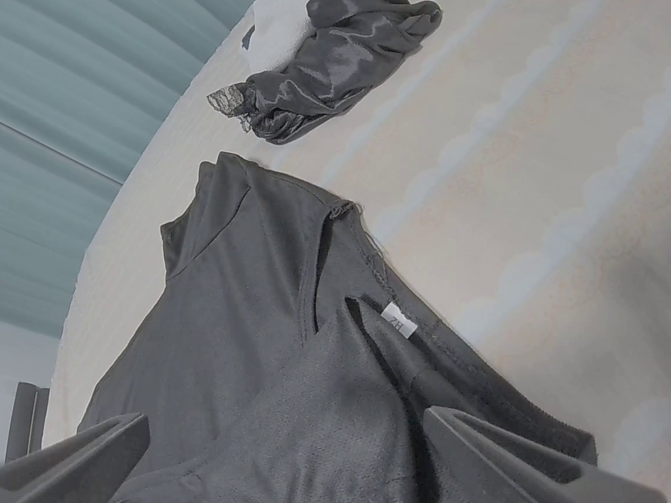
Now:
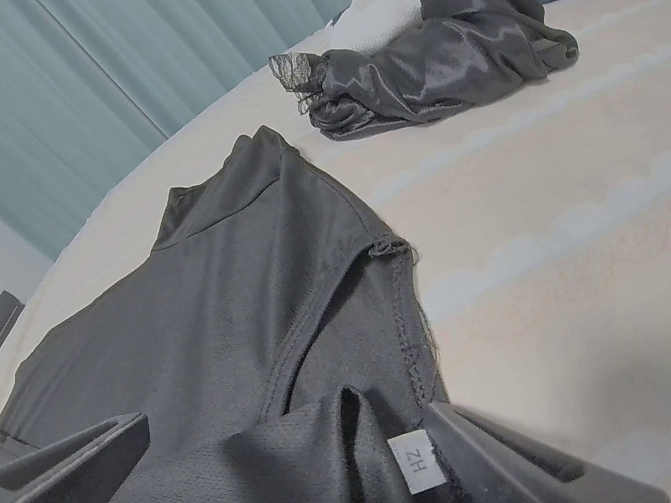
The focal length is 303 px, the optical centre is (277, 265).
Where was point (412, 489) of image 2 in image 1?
[404, 335]
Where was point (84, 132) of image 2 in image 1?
[41, 206]
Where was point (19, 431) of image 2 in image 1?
hidden
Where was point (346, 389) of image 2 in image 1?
[346, 298]
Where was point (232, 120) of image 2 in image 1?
[179, 147]
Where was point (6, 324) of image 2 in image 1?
[34, 411]
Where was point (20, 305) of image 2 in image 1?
[40, 389]
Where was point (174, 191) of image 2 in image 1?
[164, 228]
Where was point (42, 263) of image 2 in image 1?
[46, 342]
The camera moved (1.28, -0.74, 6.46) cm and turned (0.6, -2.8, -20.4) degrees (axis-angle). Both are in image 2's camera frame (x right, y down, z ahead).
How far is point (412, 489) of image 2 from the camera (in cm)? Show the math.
In image 1: (404, 335)
Lens distortion: too large to triangulate
Depth ≈ 6.6 cm
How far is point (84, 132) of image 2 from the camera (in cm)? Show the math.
In image 1: (41, 206)
Lens distortion: too large to triangulate
Depth ≈ 149.9 cm
